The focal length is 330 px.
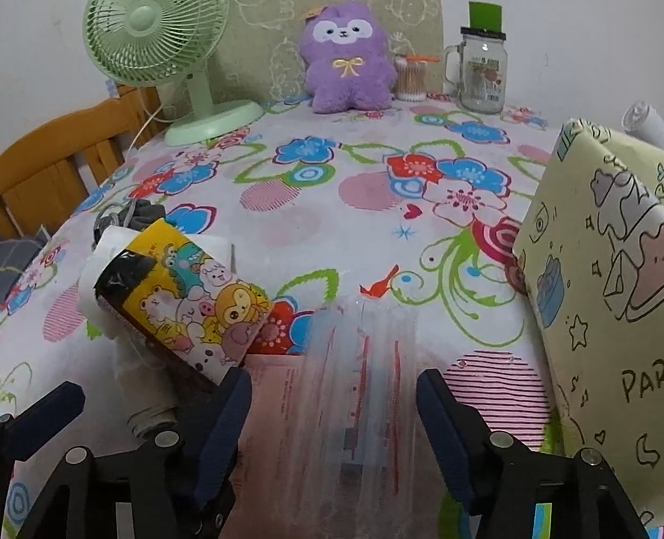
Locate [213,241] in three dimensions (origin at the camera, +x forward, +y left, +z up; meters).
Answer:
(0.205, 0.078, 0.019)

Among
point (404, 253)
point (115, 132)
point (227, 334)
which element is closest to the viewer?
point (227, 334)

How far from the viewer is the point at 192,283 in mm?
135

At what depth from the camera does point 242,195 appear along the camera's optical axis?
278 millimetres

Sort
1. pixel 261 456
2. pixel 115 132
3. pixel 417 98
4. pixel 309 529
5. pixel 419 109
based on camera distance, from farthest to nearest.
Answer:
pixel 115 132 > pixel 417 98 > pixel 419 109 > pixel 261 456 > pixel 309 529

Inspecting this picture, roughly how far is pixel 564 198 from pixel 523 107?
1.776ft

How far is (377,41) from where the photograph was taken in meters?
0.41

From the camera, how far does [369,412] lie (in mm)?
128

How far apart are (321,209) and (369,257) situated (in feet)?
0.22

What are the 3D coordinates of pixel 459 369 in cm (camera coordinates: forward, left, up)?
(13.8, -5.9, -4.5)

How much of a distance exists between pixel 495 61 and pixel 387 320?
454mm

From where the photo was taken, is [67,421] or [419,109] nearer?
[67,421]

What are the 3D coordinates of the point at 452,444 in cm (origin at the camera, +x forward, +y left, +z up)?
(7.4, -3.2, -4.6)

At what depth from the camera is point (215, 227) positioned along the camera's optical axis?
0.24 metres

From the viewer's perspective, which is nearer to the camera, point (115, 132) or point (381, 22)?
point (381, 22)

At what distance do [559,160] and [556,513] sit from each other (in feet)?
0.45

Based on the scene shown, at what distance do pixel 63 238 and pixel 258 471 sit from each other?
354 mm

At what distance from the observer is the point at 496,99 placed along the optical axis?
0.41 m

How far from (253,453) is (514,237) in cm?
20.8

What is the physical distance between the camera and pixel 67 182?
2.015 feet

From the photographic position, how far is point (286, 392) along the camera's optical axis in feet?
0.45

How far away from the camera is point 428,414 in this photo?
94mm

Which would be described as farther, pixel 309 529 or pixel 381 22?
pixel 381 22
